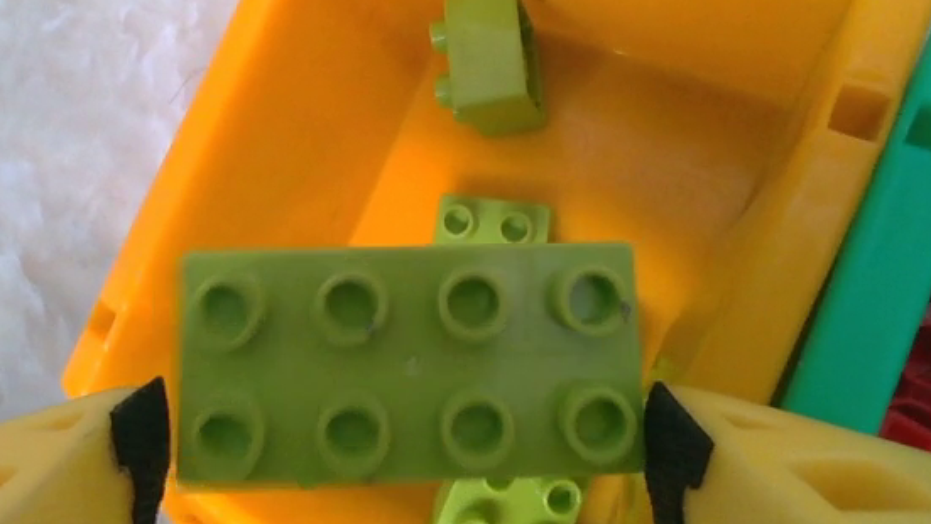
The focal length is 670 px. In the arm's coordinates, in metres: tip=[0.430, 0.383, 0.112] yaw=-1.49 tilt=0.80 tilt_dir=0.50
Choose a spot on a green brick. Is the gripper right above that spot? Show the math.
Green brick: pixel (408, 365)
Where the gripper would land: (403, 420)
Gap right in the image ≈ 0.004 m
Gap up in the image ≈ 0.008 m
Image right, in the arm's axes = (cos(yaw), sin(yaw)) = (cos(-1.49), sin(-1.49)) = (0.081, -0.997)
Image up, in the arm's axes = (-sin(yaw), cos(yaw)) = (0.997, 0.081)
Move = gap right × image right + gap up × image up = 0.004 × (0.081, -0.997) + 0.008 × (0.997, 0.081) = (0.008, -0.003) m
Target = tip + move = (0.430, 0.383) + (0.008, -0.003) = (0.438, 0.380) m
Distance to move = √(0.008² + (-0.003)²) = 0.009 m
Lined up (within 0.02 m)? 0.009 < 0.02, so yes
